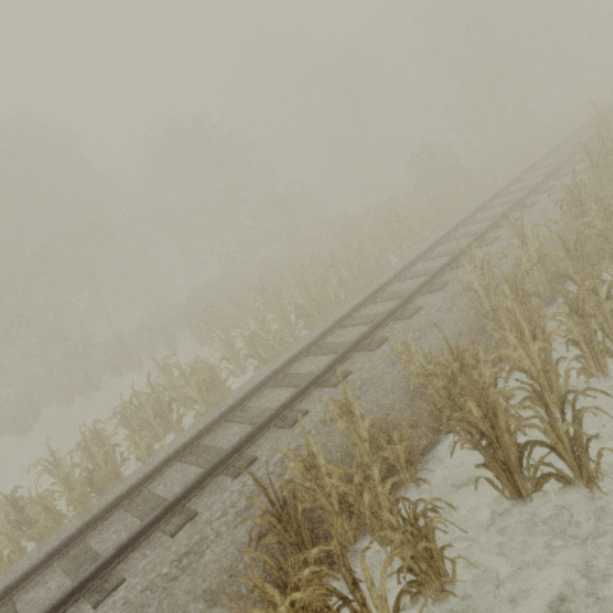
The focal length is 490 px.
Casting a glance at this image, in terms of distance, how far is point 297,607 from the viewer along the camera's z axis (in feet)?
11.7

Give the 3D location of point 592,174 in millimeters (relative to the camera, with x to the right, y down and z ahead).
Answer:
(6293, -2932, 11921)

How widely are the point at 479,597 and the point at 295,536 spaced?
190cm

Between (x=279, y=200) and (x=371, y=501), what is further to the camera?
(x=279, y=200)

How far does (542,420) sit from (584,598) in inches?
62.6

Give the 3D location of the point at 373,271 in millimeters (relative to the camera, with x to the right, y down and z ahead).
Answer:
(1988, -1064, 15645)

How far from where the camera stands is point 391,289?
12713 millimetres

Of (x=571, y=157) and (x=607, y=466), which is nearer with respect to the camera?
(x=607, y=466)

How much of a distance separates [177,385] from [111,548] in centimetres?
683

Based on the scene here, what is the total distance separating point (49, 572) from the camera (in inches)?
269

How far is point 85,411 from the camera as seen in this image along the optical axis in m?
20.6

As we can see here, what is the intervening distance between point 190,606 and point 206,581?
1.04ft

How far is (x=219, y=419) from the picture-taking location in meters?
9.22

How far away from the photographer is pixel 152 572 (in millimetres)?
5805

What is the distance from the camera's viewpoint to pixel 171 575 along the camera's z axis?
226 inches

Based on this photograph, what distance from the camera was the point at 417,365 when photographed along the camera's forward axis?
295 inches

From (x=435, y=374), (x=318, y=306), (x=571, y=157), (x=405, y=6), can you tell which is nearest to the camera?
(x=435, y=374)

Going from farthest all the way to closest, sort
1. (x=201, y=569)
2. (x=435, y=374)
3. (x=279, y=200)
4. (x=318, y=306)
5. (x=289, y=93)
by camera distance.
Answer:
(x=289, y=93)
(x=279, y=200)
(x=318, y=306)
(x=435, y=374)
(x=201, y=569)

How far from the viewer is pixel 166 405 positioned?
1228cm

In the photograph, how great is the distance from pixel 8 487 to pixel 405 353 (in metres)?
15.4

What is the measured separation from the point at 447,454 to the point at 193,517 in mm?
3656

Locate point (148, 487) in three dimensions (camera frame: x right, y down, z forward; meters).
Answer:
(-2.79, 3.17, 8.12)

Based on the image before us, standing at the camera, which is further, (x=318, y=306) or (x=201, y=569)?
(x=318, y=306)
